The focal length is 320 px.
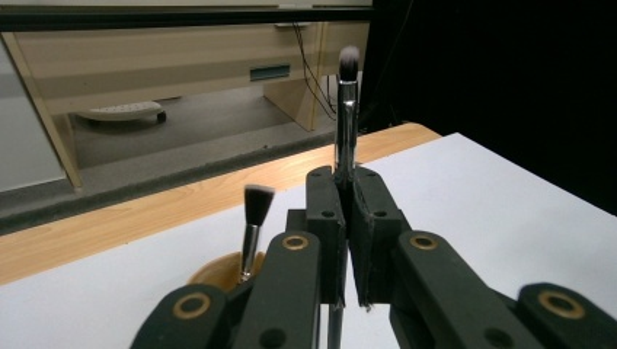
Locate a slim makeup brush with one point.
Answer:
[347,109]

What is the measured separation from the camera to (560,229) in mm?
425

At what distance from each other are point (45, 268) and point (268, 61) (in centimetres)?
131.2

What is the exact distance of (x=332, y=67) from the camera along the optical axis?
5.605 feet

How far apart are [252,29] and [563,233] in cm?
129.9

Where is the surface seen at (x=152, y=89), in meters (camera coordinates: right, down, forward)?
(-0.630, -0.342, 1.261)

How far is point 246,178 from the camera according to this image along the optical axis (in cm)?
48.4

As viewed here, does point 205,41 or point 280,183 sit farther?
point 205,41

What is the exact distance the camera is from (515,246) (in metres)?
0.391

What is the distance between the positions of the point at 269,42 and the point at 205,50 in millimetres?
296

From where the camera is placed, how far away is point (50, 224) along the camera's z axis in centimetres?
37.6

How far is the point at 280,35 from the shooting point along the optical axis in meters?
1.434

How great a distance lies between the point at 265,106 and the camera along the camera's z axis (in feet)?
6.794

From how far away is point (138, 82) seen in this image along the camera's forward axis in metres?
1.218

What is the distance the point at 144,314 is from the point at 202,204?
6.74 inches

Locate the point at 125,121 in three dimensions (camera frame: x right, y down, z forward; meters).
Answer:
(-1.021, -0.297, 1.750)

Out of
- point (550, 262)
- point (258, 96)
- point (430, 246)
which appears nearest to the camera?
point (430, 246)

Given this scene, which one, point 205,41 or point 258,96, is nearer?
point 205,41
